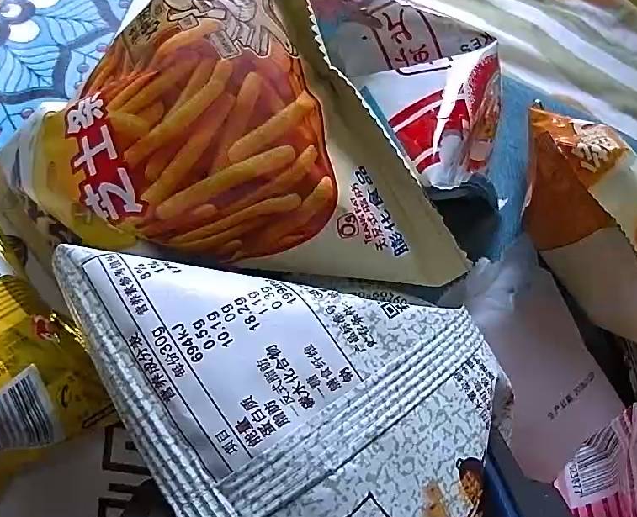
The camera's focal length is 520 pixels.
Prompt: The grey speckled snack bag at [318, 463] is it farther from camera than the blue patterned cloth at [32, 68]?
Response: no

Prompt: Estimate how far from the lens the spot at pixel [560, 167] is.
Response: The spot at pixel [560, 167] sits about 16.2cm away.

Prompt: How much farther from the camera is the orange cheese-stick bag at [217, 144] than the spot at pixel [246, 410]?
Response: The orange cheese-stick bag at [217, 144] is 2.9cm farther back.

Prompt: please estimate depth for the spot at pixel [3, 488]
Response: The depth is 12.6cm.

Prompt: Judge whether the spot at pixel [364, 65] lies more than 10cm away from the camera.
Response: yes

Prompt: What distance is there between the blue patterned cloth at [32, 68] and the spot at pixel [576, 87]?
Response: About 68.7cm, straight-line.

